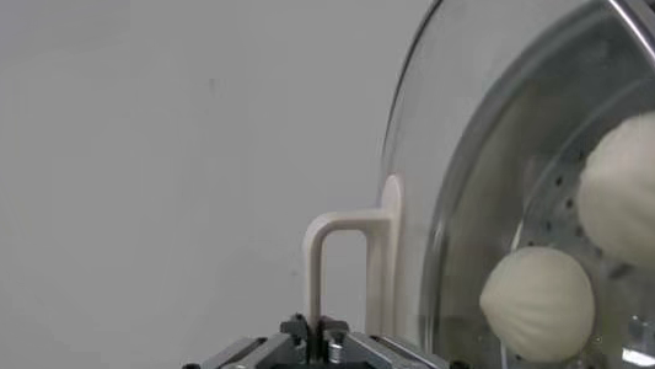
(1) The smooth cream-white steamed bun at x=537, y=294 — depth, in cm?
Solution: 25.7
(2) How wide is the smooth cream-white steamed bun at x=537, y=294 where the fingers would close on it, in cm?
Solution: 6.6
